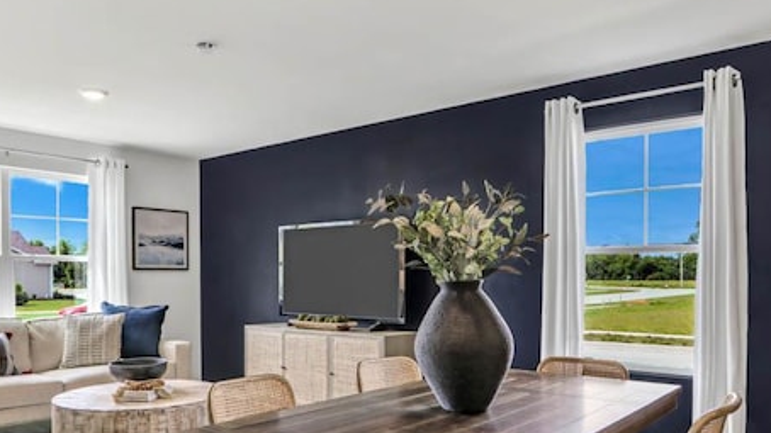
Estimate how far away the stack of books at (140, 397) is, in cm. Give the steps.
Endpoints: (121, 397), (157, 397)
Real size ≈ 20.7 cm
Apparent size = 157 − 121 = 36 px
Focal length ≈ 630 px
Depth = focal length × real size ÷ apparent size = 630 × 20.7 ÷ 36 = 362.2 cm
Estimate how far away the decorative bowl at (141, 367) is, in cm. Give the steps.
Endpoints: (109, 370), (167, 367)
Real size ≈ 34.2 cm
Apparent size = √((167 − 109)² + (370 − 367)²) = 58 px
Depth = focal length × real size ÷ apparent size = 630 × 34.2 ÷ 58 = 371.5 cm
